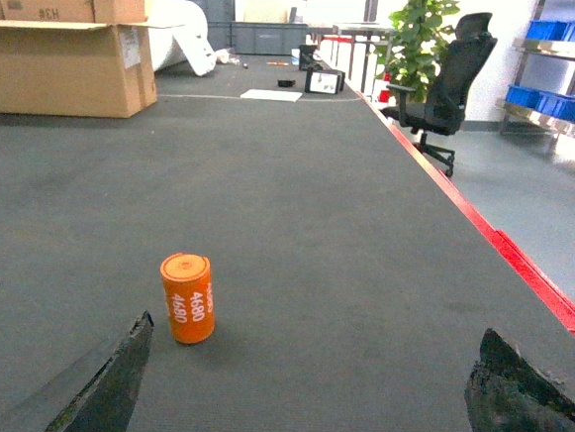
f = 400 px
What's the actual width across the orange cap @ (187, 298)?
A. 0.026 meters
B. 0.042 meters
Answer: B. 0.042 meters
